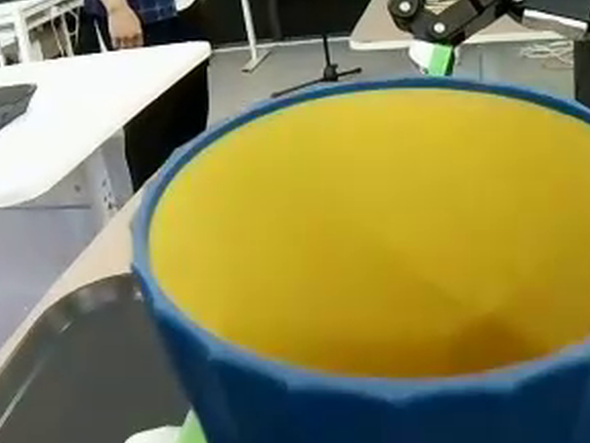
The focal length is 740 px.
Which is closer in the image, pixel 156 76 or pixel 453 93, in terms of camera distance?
pixel 453 93

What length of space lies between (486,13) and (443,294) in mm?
222

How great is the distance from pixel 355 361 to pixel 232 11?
181.94 inches

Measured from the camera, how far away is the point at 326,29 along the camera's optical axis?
4476mm

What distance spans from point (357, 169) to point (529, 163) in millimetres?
29

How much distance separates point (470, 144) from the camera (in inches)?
4.80

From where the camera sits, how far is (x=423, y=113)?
4.81 inches

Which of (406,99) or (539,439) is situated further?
(406,99)

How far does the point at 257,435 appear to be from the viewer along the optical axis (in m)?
0.081

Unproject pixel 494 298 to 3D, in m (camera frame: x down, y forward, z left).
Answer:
(0.014, 0.132, -0.036)

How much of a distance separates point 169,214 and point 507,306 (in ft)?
0.211

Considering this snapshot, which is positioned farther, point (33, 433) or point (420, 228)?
point (33, 433)

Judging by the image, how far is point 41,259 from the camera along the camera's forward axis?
8.378 ft

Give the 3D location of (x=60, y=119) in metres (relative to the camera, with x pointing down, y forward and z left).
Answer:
(-0.132, 0.977, 0.323)

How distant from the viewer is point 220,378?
0.079 meters

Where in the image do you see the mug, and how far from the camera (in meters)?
(410, 333), 0.141 meters

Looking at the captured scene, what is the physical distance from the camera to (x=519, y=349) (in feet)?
0.435

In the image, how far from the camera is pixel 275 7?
14.645 ft
